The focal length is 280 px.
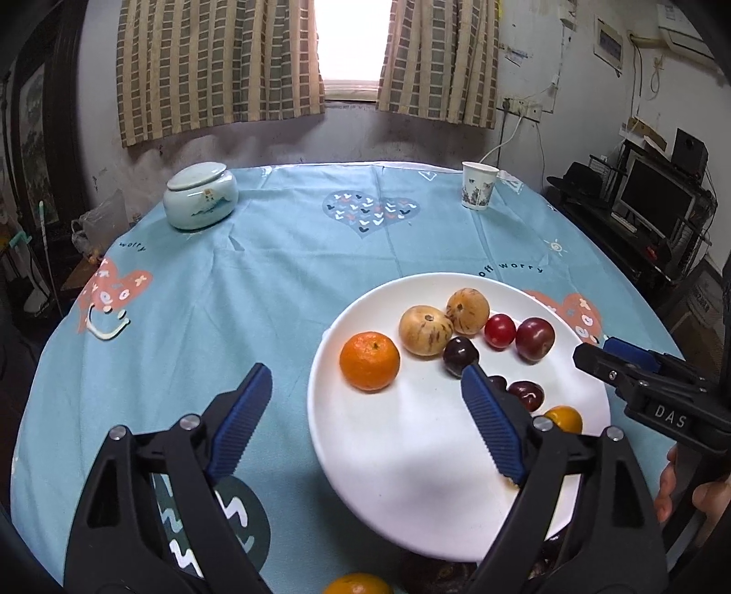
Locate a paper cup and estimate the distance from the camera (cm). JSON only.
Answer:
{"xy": [478, 192], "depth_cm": 47.0}

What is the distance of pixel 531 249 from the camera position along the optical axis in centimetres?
39.1

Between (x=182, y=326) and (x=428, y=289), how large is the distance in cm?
25.6

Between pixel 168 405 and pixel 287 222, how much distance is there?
1.013ft

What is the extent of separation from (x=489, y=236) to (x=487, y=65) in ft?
2.71

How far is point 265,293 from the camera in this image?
11.55 inches

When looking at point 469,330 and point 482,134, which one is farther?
point 482,134

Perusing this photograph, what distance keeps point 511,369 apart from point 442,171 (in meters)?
0.53

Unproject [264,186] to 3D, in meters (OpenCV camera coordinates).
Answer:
(-0.203, -0.209, 0.513)

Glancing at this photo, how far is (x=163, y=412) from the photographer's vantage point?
174mm

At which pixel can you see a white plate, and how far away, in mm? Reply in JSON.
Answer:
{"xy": [411, 475], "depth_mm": 159}

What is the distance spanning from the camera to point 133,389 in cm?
18.1

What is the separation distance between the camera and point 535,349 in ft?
0.71

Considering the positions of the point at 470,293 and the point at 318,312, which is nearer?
the point at 470,293

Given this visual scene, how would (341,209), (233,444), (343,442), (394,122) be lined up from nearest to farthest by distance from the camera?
(233,444)
(343,442)
(341,209)
(394,122)

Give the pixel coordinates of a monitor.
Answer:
(658,196)

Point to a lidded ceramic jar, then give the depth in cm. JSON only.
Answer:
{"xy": [200, 196], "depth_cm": 36.1}

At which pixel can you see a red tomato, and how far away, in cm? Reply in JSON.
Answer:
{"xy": [499, 331], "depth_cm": 23.2}

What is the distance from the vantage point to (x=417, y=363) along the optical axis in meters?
0.23

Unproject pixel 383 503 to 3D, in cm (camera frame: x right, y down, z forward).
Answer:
(1.1, 13.2, 13.7)

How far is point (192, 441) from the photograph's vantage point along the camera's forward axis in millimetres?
61

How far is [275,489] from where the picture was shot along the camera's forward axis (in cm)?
14.9
